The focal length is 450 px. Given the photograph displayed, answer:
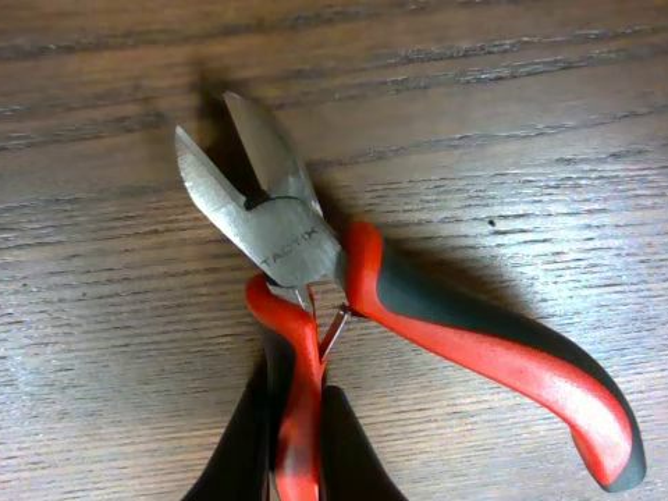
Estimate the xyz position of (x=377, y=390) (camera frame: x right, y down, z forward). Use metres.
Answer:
(0.009, 0.031, 0.100)

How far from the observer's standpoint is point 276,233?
2.83 inches

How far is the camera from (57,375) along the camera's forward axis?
0.083 meters

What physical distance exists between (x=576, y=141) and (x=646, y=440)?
0.313ft

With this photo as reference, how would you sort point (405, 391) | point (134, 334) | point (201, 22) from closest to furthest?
1. point (201, 22)
2. point (134, 334)
3. point (405, 391)

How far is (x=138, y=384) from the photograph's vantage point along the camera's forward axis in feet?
0.287

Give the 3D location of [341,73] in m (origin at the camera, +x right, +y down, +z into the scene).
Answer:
(0.001, -0.026, 0.067)

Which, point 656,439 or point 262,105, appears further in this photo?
point 656,439

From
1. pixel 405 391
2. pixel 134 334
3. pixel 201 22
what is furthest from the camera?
pixel 405 391

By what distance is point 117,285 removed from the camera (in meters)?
0.076

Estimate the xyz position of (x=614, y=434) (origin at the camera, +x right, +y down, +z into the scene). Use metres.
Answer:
(0.052, 0.035, 0.088)

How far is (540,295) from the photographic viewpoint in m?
0.095

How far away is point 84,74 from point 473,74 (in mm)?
57

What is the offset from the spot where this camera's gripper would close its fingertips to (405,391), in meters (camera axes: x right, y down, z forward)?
(0.024, -0.002, 0.007)

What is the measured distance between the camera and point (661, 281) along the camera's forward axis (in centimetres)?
10.0

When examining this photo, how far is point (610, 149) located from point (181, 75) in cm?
7.2

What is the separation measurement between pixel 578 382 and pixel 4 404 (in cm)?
10.9

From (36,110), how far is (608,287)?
0.109m

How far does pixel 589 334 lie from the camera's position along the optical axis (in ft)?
0.340

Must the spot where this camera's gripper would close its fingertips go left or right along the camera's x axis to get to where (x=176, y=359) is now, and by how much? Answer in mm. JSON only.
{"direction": "left", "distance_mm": 23}

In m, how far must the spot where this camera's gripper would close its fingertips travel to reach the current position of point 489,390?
0.046

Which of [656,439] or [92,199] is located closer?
[92,199]

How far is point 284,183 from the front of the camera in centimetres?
6.9

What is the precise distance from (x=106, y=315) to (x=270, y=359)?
3.2cm

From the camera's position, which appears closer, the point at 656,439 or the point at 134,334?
the point at 134,334

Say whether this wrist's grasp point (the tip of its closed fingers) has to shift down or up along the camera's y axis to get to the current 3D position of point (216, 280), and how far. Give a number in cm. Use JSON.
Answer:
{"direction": "up", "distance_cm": 2.9}

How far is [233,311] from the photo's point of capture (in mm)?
83
